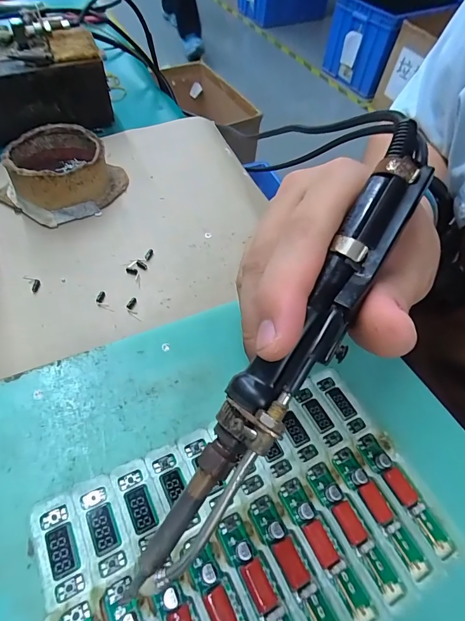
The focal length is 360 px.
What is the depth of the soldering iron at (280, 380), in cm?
13.4
